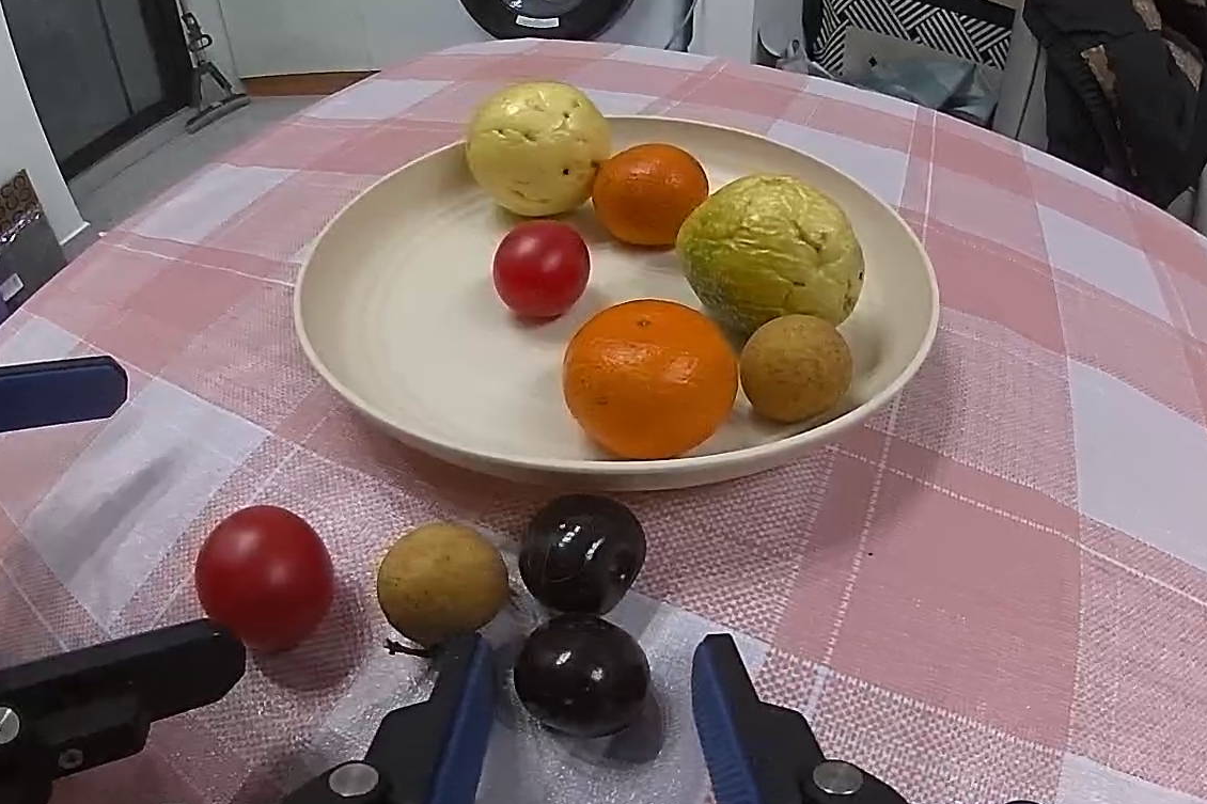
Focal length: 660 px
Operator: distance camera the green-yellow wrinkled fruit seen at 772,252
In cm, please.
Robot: 15.4
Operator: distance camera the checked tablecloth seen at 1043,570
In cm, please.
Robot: 14.0
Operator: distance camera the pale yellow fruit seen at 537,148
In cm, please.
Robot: 20.3
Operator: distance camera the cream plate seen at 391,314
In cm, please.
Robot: 20.4
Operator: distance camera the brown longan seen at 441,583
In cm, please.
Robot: 12.3
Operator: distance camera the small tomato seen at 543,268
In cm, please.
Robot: 18.4
